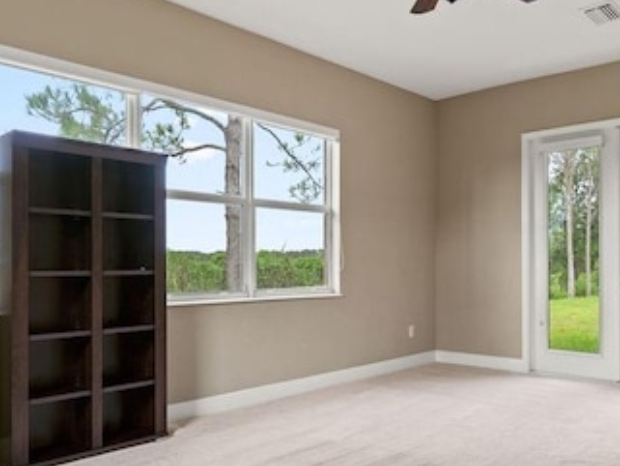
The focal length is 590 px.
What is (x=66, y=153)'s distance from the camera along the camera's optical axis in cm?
369

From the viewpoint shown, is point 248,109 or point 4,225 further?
point 248,109

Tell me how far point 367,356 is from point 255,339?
1338mm

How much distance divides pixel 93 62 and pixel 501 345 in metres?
4.28

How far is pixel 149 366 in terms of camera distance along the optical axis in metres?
3.95

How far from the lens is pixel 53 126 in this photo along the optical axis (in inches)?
158

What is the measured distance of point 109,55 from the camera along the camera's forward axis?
4.18m

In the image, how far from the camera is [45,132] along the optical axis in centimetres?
391

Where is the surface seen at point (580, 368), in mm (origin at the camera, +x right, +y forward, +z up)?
(2544, 5180, -1275)

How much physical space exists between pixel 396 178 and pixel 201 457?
3.49m

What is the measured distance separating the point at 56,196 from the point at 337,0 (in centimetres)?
218

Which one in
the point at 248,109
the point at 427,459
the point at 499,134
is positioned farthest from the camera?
the point at 499,134

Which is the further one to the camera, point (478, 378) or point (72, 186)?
point (478, 378)

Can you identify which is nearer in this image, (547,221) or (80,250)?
(80,250)

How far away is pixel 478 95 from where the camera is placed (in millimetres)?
6150

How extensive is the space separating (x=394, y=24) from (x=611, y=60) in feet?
6.88

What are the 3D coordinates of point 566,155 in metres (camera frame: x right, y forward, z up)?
(2.48, 5.42, 0.75)

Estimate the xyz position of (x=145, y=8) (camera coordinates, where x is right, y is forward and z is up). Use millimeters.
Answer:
(-1050, 4366, 1492)

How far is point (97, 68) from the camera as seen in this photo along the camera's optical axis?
413 cm

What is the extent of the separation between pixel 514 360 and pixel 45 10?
15.5ft

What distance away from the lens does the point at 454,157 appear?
6.33m

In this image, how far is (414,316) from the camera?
6.17 metres

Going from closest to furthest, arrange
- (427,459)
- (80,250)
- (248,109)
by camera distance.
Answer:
(427,459) → (80,250) → (248,109)
